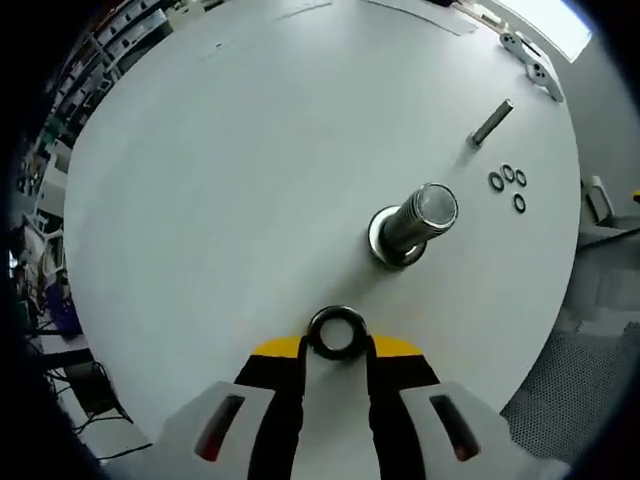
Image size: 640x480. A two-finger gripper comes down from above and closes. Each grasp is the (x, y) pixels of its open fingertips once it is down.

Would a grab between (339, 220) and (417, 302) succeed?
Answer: No

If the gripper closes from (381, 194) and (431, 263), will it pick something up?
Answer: Yes

